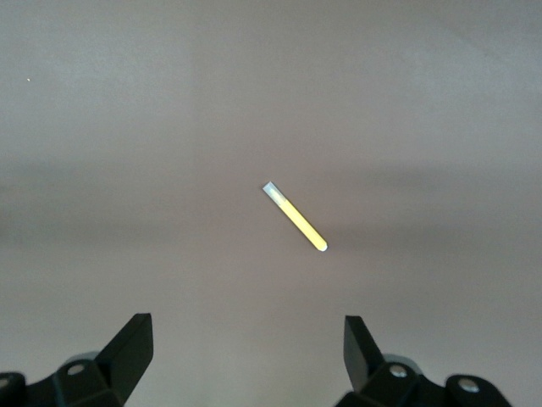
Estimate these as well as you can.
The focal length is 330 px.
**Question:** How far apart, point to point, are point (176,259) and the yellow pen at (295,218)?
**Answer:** ~0.193m

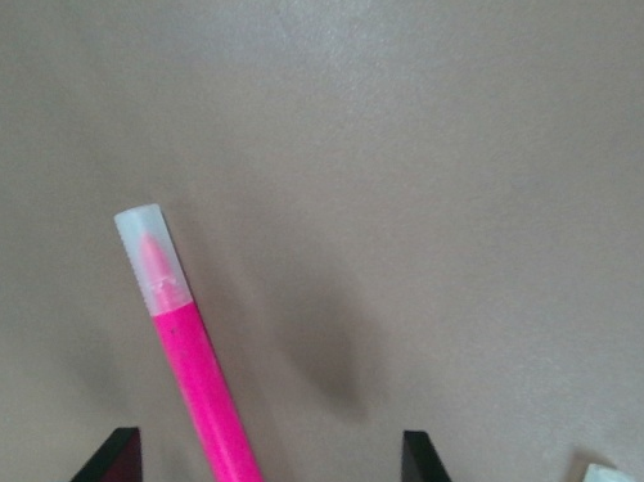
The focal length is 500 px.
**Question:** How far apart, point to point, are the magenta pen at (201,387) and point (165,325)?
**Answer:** ~0.024m

